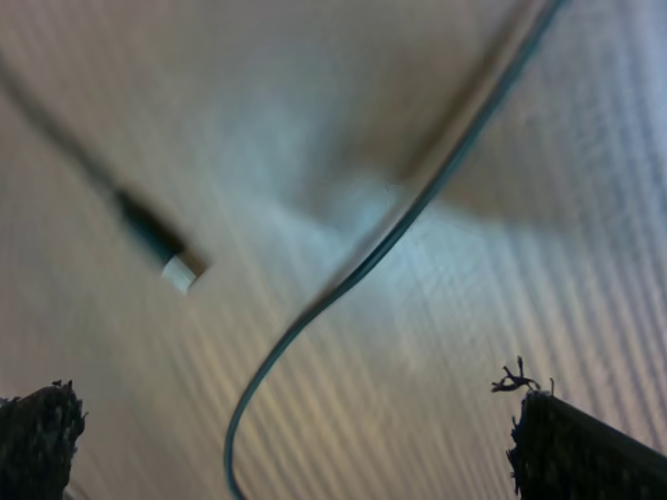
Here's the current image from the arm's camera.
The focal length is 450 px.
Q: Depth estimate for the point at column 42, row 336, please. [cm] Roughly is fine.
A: around 23 centimeters
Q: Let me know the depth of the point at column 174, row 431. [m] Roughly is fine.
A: around 0.24 meters
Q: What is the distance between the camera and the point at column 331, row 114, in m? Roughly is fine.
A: around 0.16 meters
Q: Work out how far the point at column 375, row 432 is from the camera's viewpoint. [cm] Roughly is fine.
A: around 20 centimeters
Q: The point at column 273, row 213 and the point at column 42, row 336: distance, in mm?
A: around 157 millimeters
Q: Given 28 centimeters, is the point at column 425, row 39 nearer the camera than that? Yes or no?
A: yes
